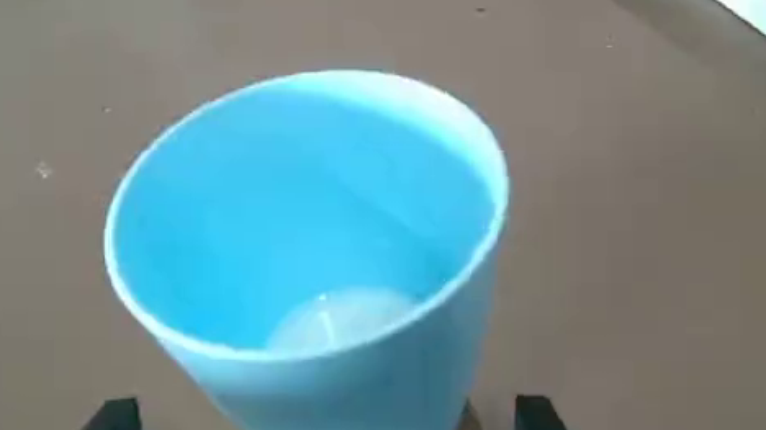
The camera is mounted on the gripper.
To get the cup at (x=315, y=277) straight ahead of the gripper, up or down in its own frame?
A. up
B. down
A
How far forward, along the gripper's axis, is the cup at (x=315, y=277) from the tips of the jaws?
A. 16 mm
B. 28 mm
B
